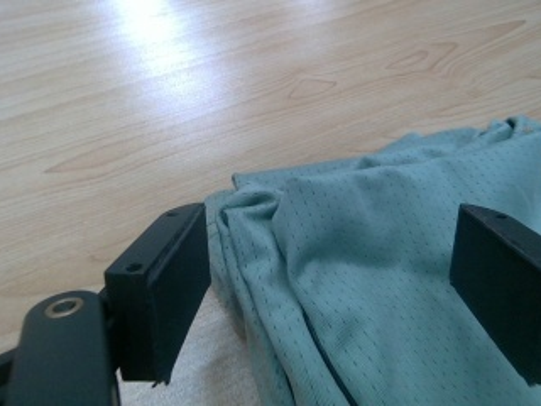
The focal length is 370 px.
Prompt: What distance separates pixel x=190, y=354 from the camera (cm)? Answer in JSON.
Response: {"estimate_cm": 12.7}

Prompt: I need to know which of pixel x=259, y=83 and pixel x=244, y=29 is farther from the camera. Answer in JSON.
Response: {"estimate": "pixel x=244, y=29"}

Prompt: I'd like the distance from the camera to pixel x=63, y=378. I need it in cm. Answer in JSON.
Response: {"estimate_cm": 5.3}

Prompt: between pixel x=178, y=127 and pixel x=87, y=244 which is further from camera
Answer in JSON.
Response: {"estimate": "pixel x=178, y=127"}

